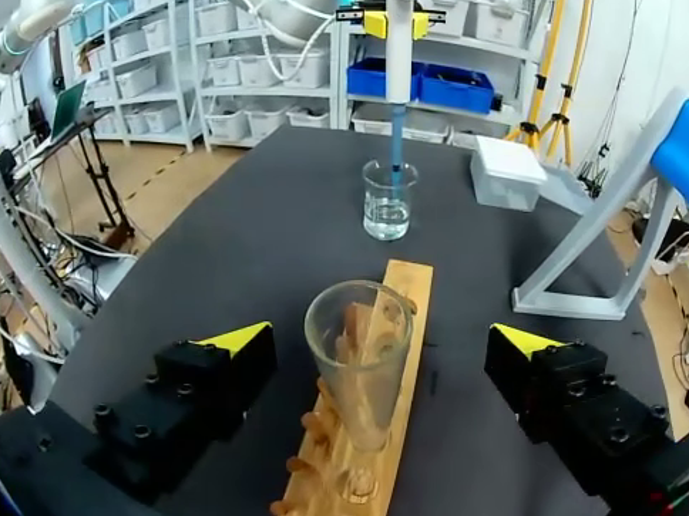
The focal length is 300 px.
Q: Work out how far point (151, 64) is from the pipette seen at (395, 46). Roughly is fine. Answer in a sentence.
A: Measured point to point, point (151, 64) and the pipette seen at (395, 46) are 340 centimeters apart.
Q: distance from point (513, 6) to point (328, 87)? Roughly is fine. Answer in a sentence.
A: Measured point to point, point (513, 6) and point (328, 87) are 120 centimeters apart.
Q: Which is further off, the pipette seen at (395, 46) or point (601, 168)? Answer in a sentence.
A: Between the pipette seen at (395, 46) and point (601, 168), the more distant from the lens is point (601, 168).
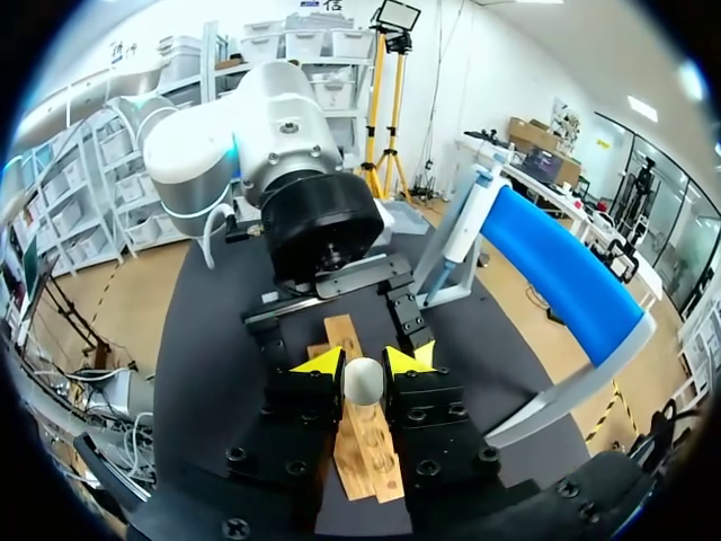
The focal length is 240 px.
Q: Work out how far point (414, 176) is from point (541, 342). Roughly is fine. Answer in a sentence.
A: Measured point to point, point (414, 176) and point (541, 342) are 210 centimeters apart.
Q: distance from the rack seen at (363, 445) to point (448, 161)? Roughly is fine. Answer in a sentence.
A: Measured point to point, the rack seen at (363, 445) and point (448, 161) are 290 centimeters apart.
Q: Which is further off, the rack seen at (363, 445) or point (448, 161)? Answer in a sentence.
A: Between the rack seen at (363, 445) and point (448, 161), the more distant from the lens is point (448, 161).
